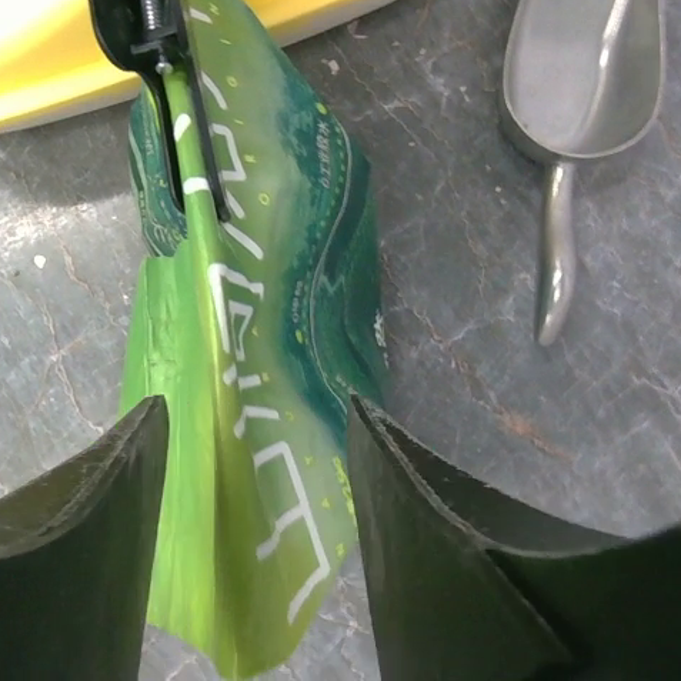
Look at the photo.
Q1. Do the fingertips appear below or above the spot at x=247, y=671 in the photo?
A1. Above.

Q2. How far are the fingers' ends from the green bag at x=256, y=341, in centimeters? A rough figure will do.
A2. 2 cm.

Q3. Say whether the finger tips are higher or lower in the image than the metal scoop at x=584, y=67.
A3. Lower.

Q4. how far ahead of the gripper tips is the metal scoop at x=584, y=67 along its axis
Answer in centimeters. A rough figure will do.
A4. 25 cm.

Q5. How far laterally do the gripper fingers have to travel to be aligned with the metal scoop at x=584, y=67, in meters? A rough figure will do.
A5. 0.18 m right.

